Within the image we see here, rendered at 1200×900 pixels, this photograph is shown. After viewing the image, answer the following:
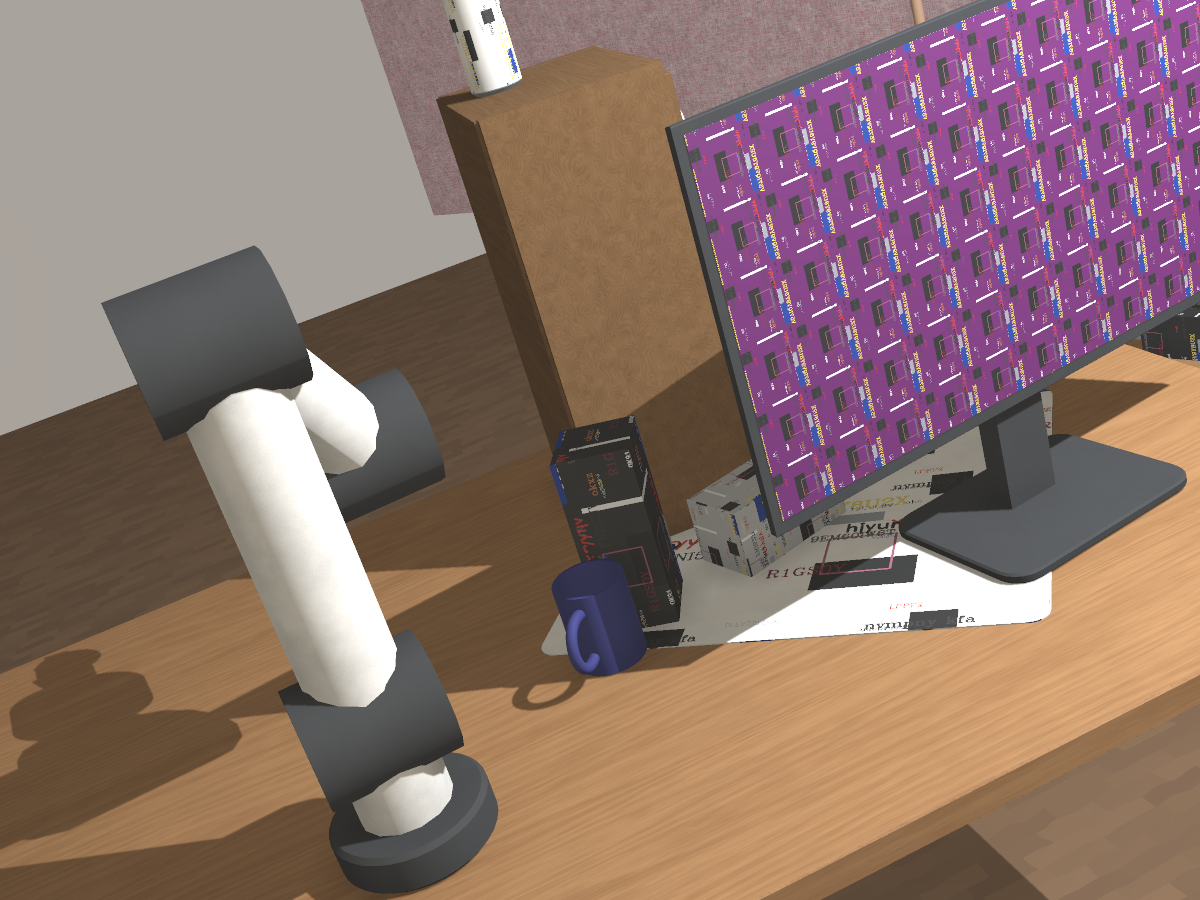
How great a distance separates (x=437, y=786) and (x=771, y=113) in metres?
0.564

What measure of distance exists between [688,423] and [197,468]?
3311 mm

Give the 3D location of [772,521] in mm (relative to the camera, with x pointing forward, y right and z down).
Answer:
(1092, 140, 58)

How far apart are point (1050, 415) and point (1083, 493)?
192mm

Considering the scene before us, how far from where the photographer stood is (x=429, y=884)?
1.003 m

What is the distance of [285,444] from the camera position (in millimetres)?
915

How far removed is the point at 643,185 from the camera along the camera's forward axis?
49.76 inches

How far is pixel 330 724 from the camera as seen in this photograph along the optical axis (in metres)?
0.965

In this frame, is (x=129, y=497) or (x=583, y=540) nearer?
(x=583, y=540)

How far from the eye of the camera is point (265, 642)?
4.717 ft

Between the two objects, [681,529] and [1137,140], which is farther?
[681,529]

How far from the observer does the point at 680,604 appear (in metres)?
1.263

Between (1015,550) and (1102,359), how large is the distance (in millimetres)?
413

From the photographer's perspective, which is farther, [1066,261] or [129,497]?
[129,497]

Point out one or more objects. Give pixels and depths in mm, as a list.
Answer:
- box (619,512): 1197 mm
- monitor (954,261): 1118 mm

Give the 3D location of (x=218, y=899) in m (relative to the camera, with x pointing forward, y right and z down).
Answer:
(1.064, -0.301, 0.355)

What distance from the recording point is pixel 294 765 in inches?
47.52

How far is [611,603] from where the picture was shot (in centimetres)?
116.9
